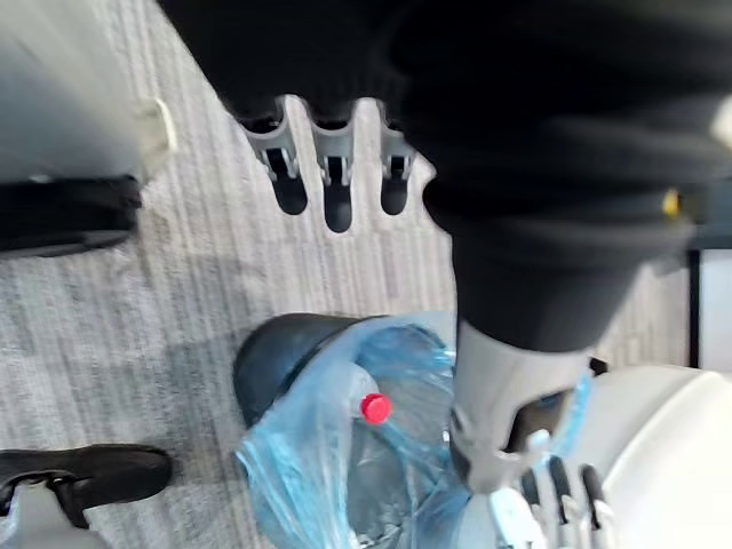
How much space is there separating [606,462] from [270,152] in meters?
0.582

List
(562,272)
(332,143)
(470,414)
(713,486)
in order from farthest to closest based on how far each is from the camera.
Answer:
1. (713,486)
2. (332,143)
3. (470,414)
4. (562,272)

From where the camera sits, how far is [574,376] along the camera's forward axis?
6.3 centimetres

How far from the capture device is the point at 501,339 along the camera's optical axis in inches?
2.34

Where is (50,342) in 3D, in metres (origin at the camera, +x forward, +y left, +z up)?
(0.389, 0.368, -0.067)

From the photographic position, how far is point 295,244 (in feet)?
1.720

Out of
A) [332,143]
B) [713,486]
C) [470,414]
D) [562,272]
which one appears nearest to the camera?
[562,272]

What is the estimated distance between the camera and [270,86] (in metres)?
0.071

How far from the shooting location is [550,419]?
0.227 feet

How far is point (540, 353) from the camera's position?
0.058 meters

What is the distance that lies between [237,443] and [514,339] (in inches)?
21.08

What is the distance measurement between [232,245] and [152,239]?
3.66 inches

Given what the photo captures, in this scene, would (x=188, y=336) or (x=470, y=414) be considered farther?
(x=188, y=336)

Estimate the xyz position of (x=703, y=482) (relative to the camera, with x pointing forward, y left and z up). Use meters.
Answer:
(0.430, -0.409, -0.250)

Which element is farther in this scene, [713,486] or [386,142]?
[713,486]

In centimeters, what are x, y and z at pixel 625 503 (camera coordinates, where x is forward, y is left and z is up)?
(41.6, -29.8, -26.5)

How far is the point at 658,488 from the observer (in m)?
0.424

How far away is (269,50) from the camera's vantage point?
6.1 cm

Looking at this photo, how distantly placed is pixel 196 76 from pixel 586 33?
54.0 cm

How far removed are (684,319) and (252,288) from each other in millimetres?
1732

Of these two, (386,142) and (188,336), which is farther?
(188,336)

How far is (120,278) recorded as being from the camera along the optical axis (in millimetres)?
421

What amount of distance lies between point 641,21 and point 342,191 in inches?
5.82
